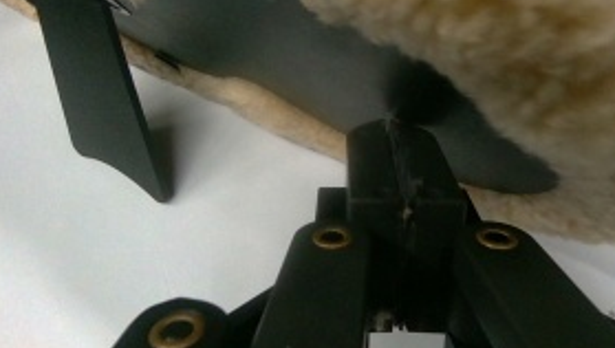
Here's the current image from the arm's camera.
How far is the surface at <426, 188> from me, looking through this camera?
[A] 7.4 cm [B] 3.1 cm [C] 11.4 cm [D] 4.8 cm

[A]

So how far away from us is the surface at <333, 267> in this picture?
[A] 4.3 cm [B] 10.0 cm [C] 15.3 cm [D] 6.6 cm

[D]

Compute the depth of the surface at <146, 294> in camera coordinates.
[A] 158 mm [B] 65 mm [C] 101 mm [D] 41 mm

[A]

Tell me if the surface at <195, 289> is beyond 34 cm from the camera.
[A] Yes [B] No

[B]

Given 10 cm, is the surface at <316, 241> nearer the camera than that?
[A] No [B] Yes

[B]

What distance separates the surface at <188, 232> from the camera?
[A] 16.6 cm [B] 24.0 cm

[A]

